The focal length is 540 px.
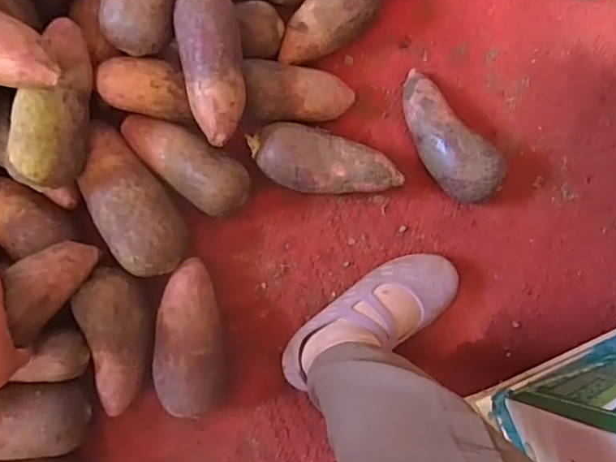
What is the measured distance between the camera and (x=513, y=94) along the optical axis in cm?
72.6

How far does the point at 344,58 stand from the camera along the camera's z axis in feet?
2.345

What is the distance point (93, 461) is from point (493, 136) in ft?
2.103

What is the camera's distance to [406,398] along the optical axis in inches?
15.29

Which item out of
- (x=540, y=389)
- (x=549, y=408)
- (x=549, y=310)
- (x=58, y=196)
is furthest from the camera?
(x=549, y=310)

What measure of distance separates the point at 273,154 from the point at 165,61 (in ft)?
0.512

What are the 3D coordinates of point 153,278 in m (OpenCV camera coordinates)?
(-0.176, 0.054, 0.635)

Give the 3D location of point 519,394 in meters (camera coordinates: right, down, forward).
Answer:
(0.229, 0.176, 0.570)

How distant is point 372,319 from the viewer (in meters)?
0.603

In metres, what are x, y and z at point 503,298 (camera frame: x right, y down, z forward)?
(0.255, 0.088, 0.693)

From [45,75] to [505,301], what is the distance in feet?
1.887

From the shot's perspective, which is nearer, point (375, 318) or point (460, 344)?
point (375, 318)

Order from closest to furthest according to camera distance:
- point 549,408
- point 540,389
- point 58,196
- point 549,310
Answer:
point 549,408, point 540,389, point 58,196, point 549,310

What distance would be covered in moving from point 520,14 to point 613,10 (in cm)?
13.3

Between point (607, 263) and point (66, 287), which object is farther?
point (607, 263)

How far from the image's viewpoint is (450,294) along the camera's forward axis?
25.65 inches

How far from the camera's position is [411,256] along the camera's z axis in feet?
2.183

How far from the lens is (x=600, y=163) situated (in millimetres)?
717

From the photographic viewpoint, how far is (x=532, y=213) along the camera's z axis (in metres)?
0.707

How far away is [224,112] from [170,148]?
79 mm

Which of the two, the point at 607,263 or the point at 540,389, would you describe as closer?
the point at 540,389

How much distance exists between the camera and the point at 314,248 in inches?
26.96

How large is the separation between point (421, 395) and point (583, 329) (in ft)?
1.363
